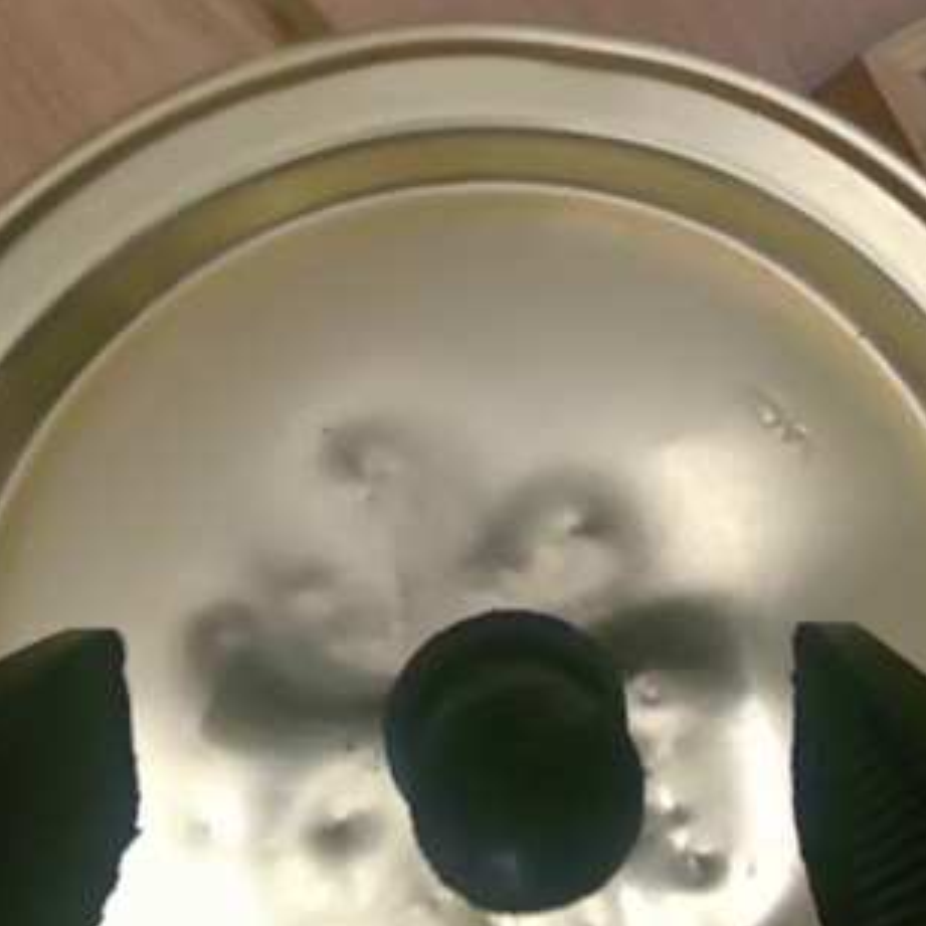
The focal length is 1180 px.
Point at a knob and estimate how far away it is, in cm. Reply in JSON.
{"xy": [511, 758], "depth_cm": 11.3}
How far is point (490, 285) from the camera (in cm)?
14.9
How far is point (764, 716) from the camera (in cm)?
14.5
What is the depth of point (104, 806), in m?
0.110
